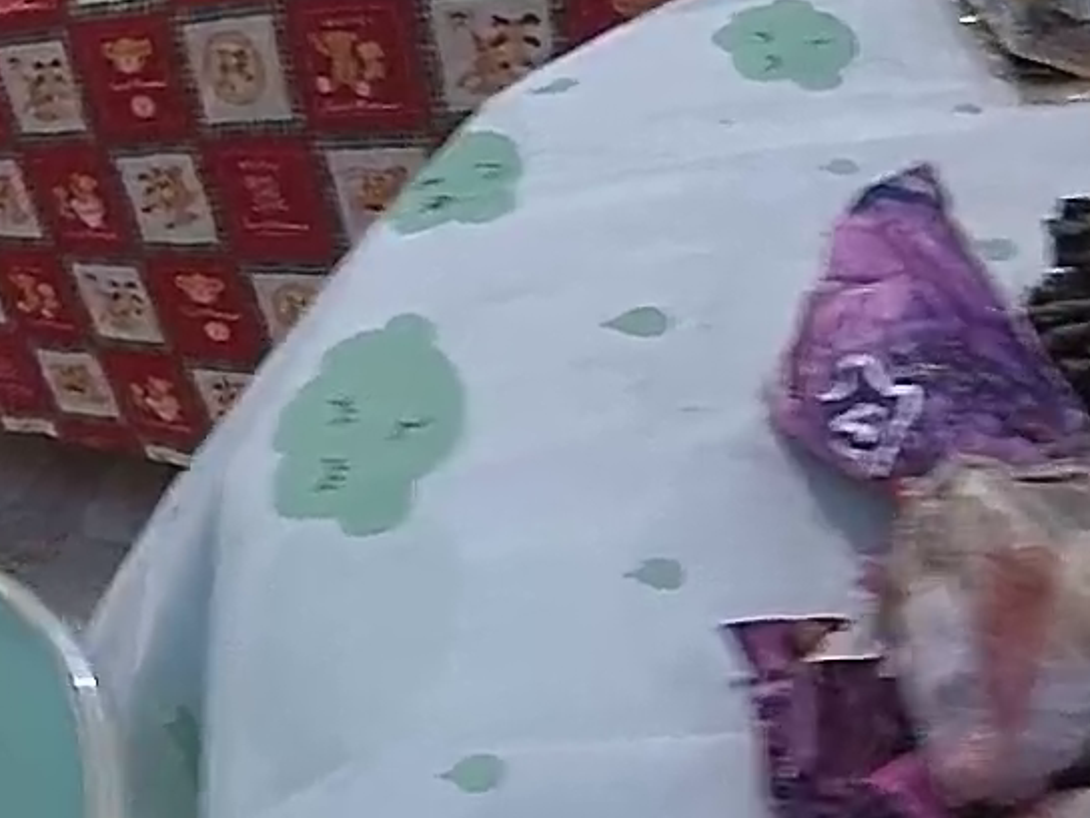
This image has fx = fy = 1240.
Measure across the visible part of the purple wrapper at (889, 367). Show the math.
Actual size ≈ 4.6 cm
Edge pixels: (784, 433), (1000, 298)
Apparent size = √((1000 − 784)² + (433 − 298)²) = 255 px
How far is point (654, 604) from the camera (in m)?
0.208
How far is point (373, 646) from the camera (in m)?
0.203
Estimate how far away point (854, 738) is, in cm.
14.7
